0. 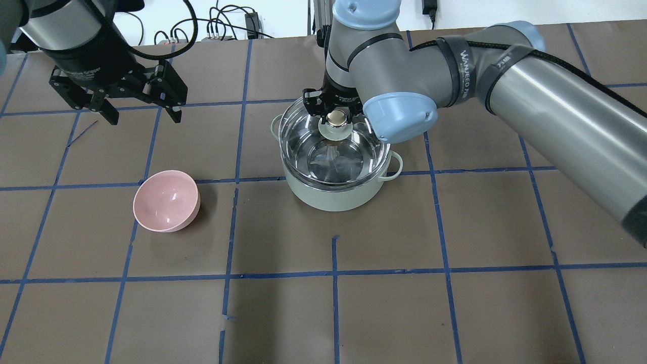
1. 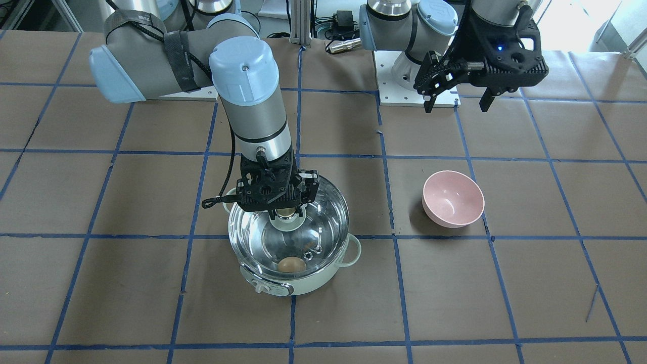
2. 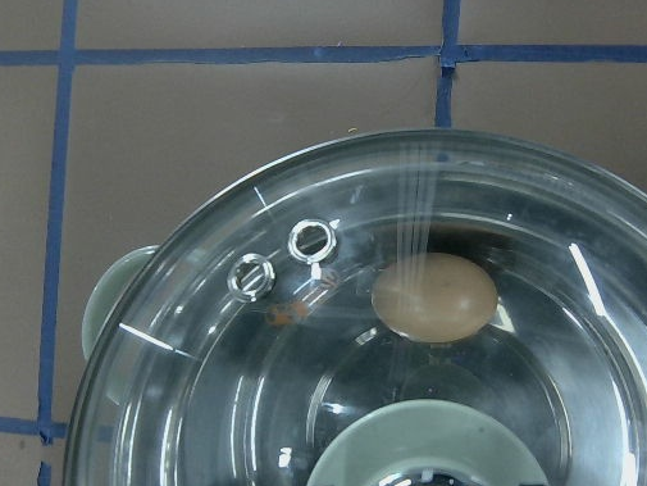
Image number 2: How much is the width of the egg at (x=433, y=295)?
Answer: The egg at (x=433, y=295) has a width of 6.0 cm.
